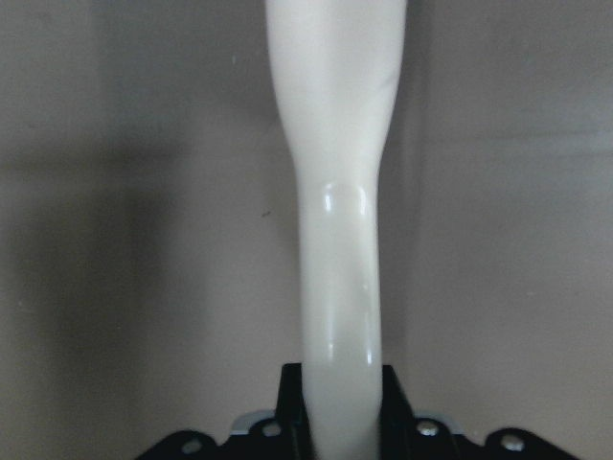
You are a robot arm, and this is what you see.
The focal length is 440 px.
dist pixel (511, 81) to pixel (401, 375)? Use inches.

Approx. 5.6 inches.

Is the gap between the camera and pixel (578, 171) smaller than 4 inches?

No.

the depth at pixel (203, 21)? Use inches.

Approx. 6.5 inches.

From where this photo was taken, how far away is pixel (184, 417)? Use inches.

Approx. 8.4 inches.

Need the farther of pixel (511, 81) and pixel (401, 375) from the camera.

Pixel (401, 375).

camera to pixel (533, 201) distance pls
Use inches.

Approx. 7.8 inches.

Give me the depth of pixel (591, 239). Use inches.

Approx. 8.1 inches.

